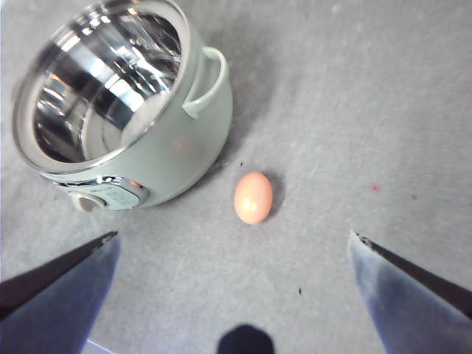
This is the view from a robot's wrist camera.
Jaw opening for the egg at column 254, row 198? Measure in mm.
44 millimetres
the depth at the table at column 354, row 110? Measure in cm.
39.4 centimetres
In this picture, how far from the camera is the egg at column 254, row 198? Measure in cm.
35.7 centimetres
